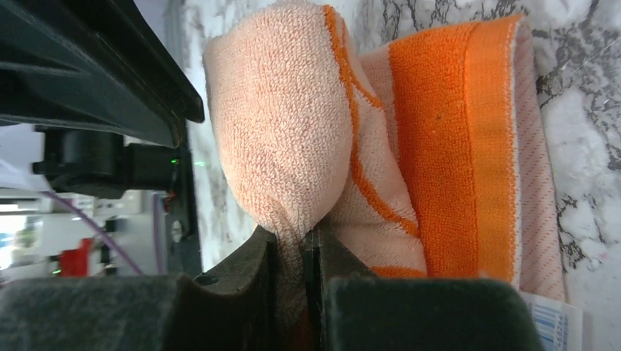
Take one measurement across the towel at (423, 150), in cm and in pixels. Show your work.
True size: about 12.9 cm
Edge pixels: (226, 179), (542, 133)
Size in pixels = sqrt((542 - 226)^2 + (179 - 133)^2) = 319 px
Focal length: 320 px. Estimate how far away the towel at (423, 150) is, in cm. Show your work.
Distance from the camera = focal length * true size / size in pixels = 320 * 12.9 / 319 = 12.9 cm
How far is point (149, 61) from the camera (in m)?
0.122
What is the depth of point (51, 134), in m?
0.334
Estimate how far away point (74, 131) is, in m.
0.344
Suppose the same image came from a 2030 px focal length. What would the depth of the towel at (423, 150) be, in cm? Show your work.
Distance from the camera = focal length * true size / size in pixels = 2030 * 12.9 / 319 = 82.1 cm
